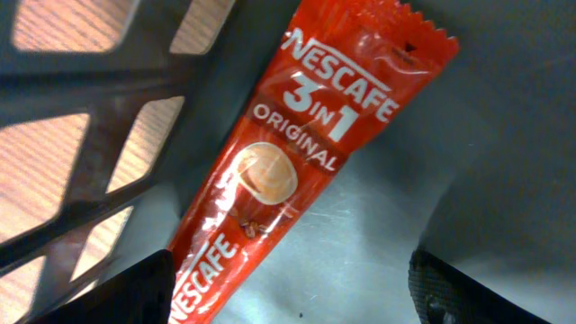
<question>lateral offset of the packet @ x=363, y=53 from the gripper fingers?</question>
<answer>With respect to the gripper tips, the lateral displacement of the packet @ x=363, y=53 is 1.7 centimeters to the right.</answer>
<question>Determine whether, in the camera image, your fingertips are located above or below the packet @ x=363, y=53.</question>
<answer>In the camera image, the fingertips are below the packet @ x=363, y=53.</answer>
